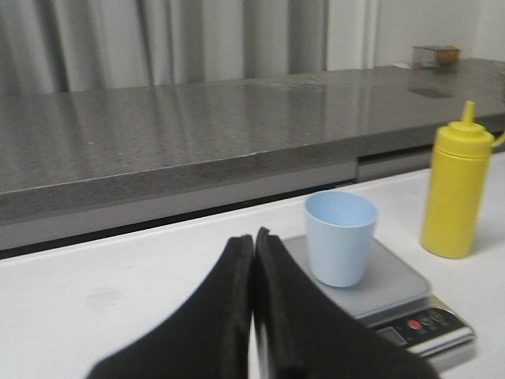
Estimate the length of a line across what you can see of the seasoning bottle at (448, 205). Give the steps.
Real size ~ 18.0 cm
Endpoints: (434, 254), (474, 122)
Size in the image = sqrt((474 - 434)**2 + (254 - 122)**2) = 138 px
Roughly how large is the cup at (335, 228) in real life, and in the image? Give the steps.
Real size ~ 10.1 cm
Endpoints: (324, 282), (344, 192)
Size in the image = sqrt((344 - 324)**2 + (282 - 192)**2) = 92 px
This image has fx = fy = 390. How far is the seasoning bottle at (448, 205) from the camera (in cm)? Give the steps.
Distance = focal length * real size / size in the image = 390 * 18.0 / 138 = 50.9 cm
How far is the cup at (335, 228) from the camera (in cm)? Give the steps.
Distance = focal length * real size / size in the image = 390 * 10.1 / 92 = 42.8 cm
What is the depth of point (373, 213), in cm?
40.3
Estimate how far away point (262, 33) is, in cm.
128.3
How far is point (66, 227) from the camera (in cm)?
55.0
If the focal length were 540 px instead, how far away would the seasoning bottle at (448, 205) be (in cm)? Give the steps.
Distance = focal length * real size / size in the image = 540 * 18.0 / 138 = 70.4 cm
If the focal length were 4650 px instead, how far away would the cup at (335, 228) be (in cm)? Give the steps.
Distance = focal length * real size / size in the image = 4650 * 10.1 / 92 = 510.5 cm
